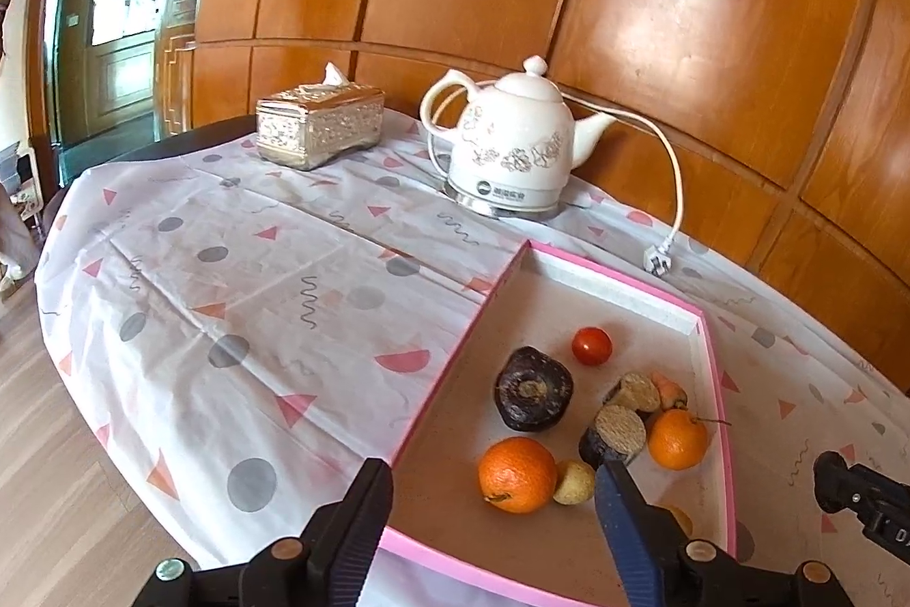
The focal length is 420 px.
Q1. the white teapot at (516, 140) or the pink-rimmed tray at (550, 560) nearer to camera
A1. the pink-rimmed tray

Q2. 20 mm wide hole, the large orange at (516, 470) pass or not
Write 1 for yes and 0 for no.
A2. 0

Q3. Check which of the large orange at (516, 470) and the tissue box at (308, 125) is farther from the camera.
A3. the tissue box

